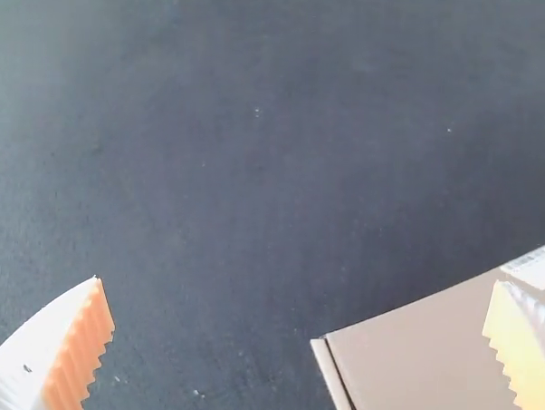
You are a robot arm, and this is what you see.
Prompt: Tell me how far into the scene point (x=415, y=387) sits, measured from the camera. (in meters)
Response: 0.209 m

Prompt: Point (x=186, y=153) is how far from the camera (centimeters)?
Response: 39.5 cm

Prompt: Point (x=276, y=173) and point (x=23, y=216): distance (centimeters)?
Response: 22.7 cm

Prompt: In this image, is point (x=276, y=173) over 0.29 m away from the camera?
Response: yes

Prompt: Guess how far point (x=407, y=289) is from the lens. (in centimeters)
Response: 32.2 cm

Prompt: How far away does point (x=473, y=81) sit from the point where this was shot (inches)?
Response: 15.7 in

